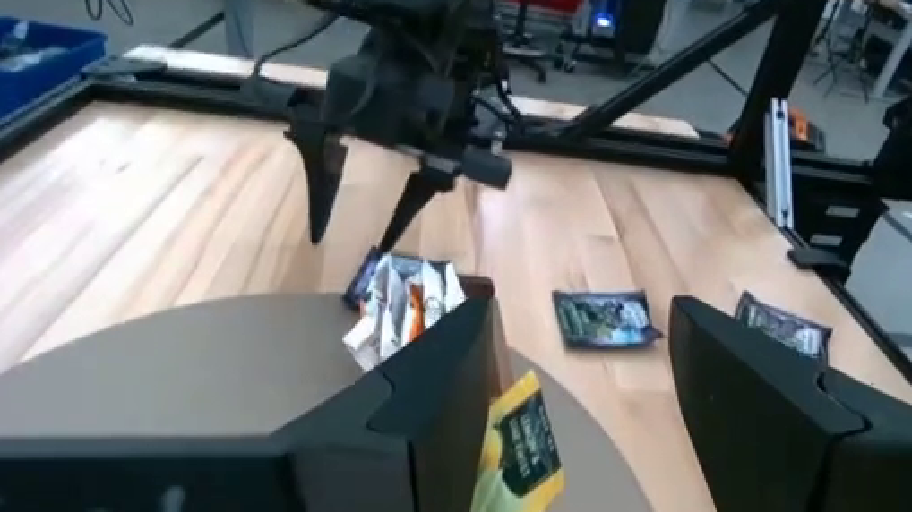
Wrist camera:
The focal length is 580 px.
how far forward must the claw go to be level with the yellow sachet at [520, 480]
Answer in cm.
It's 9.7 cm.
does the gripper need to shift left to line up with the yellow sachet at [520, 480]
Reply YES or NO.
YES
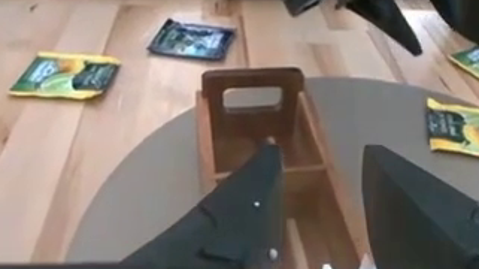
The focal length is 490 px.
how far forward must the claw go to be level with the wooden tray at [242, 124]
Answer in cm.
It's 22.2 cm.
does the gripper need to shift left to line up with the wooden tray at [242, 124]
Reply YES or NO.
YES
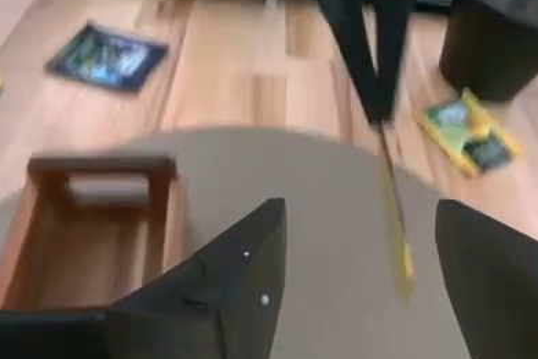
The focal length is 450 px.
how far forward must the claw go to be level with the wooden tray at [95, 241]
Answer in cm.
It's 12.4 cm.
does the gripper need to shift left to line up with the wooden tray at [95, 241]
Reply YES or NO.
YES
